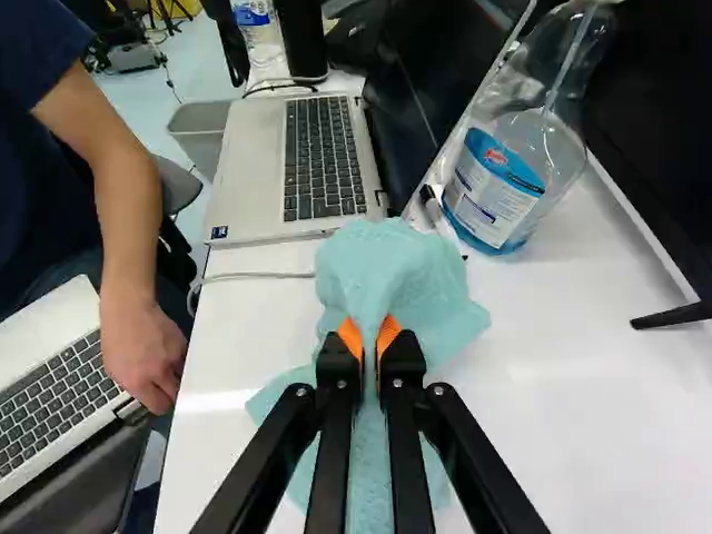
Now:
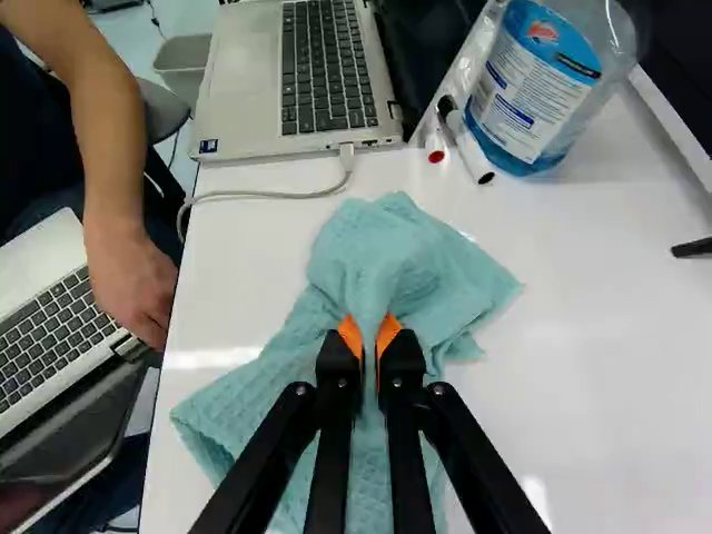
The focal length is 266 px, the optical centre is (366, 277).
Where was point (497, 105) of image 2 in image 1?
[466, 202]
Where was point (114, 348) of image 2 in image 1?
[116, 412]
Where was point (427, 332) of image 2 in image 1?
hidden
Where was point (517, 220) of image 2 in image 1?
[490, 297]
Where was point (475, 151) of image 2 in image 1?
[451, 234]
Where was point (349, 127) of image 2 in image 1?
[342, 214]
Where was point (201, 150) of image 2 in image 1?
[213, 236]
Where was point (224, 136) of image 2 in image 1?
[233, 222]
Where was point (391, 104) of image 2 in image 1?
[378, 192]
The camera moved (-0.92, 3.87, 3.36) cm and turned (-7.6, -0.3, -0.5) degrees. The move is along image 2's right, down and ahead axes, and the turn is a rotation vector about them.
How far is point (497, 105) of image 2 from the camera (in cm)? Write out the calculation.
Same point in image 1: (466, 202)
Lens distortion: small
Without the rotation = (466, 202) rotated by (7.6, 0.3, 0.5) degrees = (473, 163)
Disparity in y = 163 - 105 = 58 px
Pixels from centre = 163 - 277 = -114 px
Depth = (focal length * move down - pixels from centre * move ahead) / disparity = (266 * 3.87 - (-114) * 3.36) / 58 = (1029.42 - (-383.04)) / 58 = 1412.46 / 58 = 24.4 cm
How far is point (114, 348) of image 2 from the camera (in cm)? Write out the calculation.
Same point in image 1: (116, 412)
Lens distortion: too large to triangulate
Estimated depth ≈ 34.4 cm
